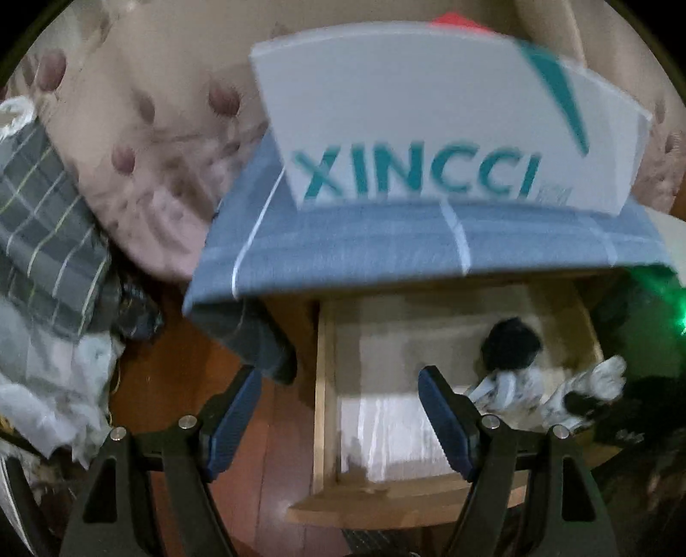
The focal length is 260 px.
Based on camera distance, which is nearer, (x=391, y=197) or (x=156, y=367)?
(x=391, y=197)

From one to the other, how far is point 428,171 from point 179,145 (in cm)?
45.3

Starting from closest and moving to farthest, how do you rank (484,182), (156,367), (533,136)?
1. (533,136)
2. (484,182)
3. (156,367)

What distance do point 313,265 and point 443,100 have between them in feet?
0.371

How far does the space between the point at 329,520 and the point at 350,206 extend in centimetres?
22.0

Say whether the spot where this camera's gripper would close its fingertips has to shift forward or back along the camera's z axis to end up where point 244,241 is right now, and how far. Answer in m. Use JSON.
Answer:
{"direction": "forward", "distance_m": 0.029}

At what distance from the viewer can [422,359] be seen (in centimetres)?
31.9

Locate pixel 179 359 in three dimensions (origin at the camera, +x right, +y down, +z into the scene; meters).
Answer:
(-0.474, 0.191, 0.669)

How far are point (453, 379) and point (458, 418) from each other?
25.6 centimetres

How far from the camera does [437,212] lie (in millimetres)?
146

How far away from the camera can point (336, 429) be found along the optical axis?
0.934 feet

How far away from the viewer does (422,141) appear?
0.406ft

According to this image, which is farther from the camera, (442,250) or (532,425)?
(532,425)

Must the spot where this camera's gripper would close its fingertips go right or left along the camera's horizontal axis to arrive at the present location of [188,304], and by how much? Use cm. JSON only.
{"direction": "left", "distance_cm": 9.6}

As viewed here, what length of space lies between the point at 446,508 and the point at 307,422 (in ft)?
1.456

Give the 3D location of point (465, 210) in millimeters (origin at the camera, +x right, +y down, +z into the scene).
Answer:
(79, -53, 145)

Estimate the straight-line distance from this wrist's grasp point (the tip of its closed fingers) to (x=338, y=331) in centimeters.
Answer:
22.8

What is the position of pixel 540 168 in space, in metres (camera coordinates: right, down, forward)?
(0.130, -0.082, 0.118)

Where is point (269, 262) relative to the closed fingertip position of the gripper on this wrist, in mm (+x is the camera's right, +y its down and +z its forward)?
(-38, -53, 10)

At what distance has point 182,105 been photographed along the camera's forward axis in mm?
310

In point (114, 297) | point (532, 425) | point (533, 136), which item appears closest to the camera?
point (533, 136)

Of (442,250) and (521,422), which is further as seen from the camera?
(521,422)

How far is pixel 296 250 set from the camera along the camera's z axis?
14.1 cm

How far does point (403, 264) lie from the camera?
126 millimetres

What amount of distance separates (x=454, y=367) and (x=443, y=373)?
0.017m

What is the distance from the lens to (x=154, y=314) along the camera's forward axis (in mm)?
708

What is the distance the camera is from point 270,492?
44.1cm
